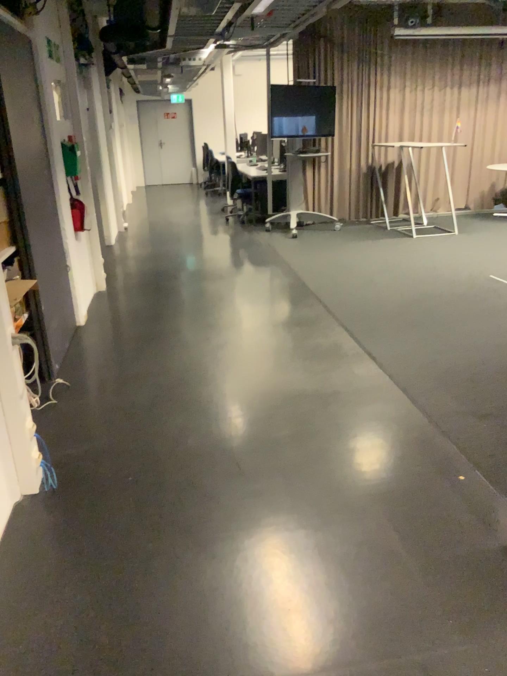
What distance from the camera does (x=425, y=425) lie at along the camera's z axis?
9.37ft

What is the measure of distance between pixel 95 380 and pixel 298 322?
1631 mm

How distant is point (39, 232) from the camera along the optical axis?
137 inches

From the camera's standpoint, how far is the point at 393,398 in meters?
3.14

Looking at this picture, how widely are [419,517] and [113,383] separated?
1987 mm

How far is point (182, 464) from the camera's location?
8.54ft

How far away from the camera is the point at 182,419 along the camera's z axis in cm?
300

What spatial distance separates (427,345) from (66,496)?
99.4 inches

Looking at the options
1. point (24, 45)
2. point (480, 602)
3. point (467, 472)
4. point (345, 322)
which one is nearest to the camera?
point (480, 602)

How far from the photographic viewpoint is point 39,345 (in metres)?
2.88

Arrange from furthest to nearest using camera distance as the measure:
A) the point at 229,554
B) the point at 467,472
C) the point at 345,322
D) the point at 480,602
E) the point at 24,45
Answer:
the point at 345,322, the point at 24,45, the point at 467,472, the point at 229,554, the point at 480,602

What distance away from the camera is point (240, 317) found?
14.8ft

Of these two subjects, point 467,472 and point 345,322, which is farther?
point 345,322

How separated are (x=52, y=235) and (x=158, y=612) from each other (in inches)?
107

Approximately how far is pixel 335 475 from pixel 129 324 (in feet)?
8.03

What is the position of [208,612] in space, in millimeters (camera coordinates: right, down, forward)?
(-140, 904, 1808)

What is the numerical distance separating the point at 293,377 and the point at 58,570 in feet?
5.91

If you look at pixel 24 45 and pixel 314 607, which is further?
pixel 24 45

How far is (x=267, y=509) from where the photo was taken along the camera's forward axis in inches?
89.7

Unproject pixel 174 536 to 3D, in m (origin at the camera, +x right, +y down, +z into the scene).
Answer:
(-0.30, 0.78, 2.15)

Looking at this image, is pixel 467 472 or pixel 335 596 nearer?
pixel 335 596

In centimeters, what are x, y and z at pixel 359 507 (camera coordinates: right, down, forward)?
(43, 71, 228)

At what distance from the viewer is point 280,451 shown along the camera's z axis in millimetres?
2682
